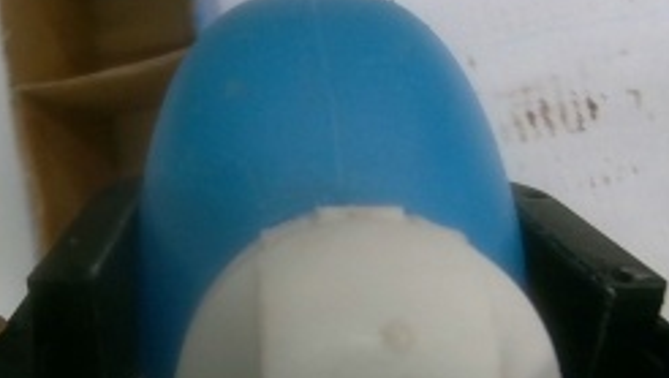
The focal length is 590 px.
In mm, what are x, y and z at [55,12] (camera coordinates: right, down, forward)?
(-173, -110, 349)

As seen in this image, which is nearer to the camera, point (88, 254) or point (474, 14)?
point (88, 254)

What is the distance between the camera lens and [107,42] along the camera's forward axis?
0.433 m

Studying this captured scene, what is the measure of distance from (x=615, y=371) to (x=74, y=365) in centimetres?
7.0

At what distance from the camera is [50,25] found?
33.5 cm

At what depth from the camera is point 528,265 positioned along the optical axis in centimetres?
9.4

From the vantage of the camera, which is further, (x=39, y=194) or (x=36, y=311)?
(x=39, y=194)

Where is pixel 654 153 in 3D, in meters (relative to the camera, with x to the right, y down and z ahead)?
(0.234, -0.026, 0.469)

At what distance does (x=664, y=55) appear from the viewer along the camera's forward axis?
1.543 ft

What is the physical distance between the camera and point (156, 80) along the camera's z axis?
308mm

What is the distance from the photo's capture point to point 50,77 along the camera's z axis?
12.74 inches

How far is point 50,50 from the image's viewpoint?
33.0 cm

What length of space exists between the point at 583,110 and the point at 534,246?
0.410m

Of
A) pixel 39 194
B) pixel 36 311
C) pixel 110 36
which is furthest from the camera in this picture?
pixel 110 36

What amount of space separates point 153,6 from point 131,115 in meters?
0.091

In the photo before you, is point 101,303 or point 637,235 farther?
point 637,235

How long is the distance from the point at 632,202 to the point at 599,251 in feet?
1.394

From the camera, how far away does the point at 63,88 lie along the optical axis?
0.280 m

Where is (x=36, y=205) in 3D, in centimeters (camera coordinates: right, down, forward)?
(-15.2, 0.8, 28.4)

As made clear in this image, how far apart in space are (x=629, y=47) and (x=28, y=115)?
42.0 centimetres

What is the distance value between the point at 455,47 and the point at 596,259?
39.6 centimetres

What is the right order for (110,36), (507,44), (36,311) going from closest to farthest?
1. (36,311)
2. (110,36)
3. (507,44)

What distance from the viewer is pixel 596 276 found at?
0.079m
